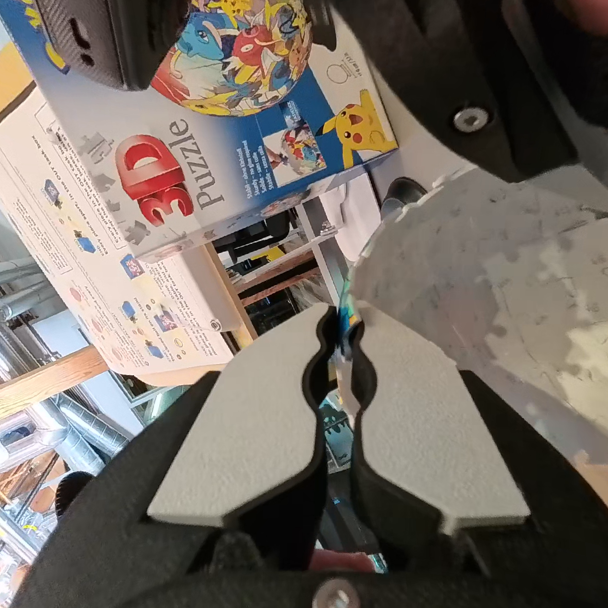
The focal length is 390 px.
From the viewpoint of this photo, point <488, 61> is 6 centimeters away.
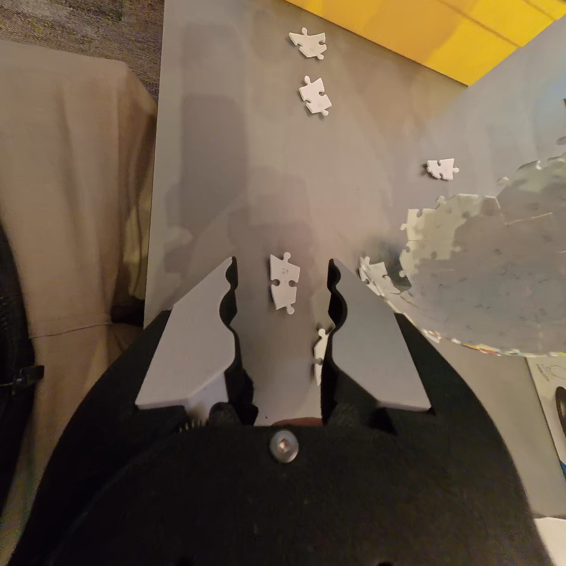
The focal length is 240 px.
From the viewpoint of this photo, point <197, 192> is 17 centimeters away.
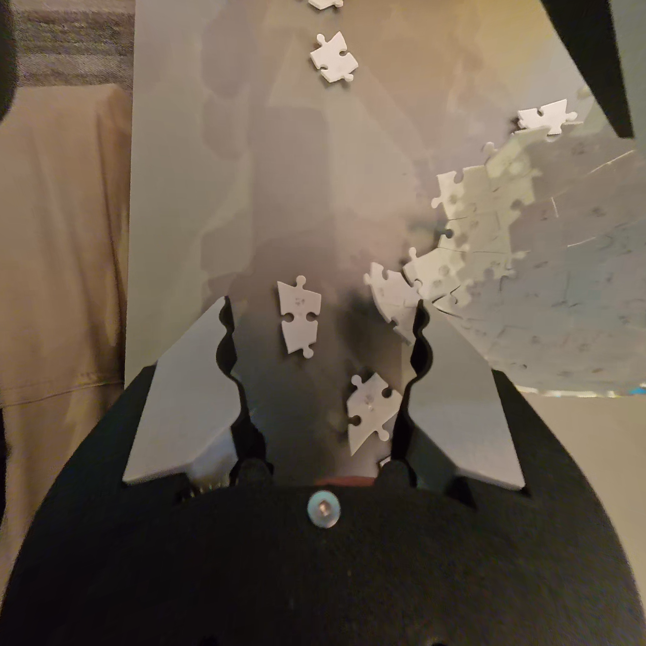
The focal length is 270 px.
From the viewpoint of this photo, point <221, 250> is 16 centimeters away.
